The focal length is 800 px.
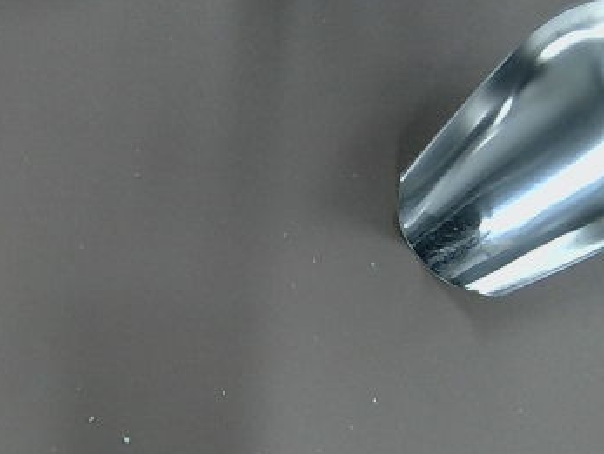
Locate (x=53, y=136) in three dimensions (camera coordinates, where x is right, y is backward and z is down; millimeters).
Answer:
(-124, -391, -45)

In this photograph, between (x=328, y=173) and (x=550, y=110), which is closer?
(x=550, y=110)

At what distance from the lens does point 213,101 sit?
39.2cm

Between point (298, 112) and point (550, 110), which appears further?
point (298, 112)

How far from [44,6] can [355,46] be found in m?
0.158

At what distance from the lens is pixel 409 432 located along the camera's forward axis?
1.240ft

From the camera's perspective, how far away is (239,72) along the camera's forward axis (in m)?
0.393

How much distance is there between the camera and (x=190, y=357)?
1.252ft

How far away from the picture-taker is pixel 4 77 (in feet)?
1.292

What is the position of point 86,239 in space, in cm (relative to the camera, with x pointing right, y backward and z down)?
(-10.6, -38.7, 0.6)

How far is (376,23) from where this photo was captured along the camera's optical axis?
15.54 inches

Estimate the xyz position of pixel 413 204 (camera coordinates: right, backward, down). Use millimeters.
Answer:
(50, -373, -10)

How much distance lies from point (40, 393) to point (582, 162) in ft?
0.886

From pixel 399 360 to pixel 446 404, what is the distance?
0.029 metres

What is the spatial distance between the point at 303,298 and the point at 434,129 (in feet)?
0.332

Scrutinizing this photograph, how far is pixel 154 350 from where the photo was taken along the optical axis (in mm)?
382

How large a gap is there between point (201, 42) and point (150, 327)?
5.60 inches

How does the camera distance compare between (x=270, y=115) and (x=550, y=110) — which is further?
(x=270, y=115)

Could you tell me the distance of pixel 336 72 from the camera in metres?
0.393

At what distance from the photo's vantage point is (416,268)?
1.261 feet

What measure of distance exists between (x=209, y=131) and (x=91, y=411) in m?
0.148
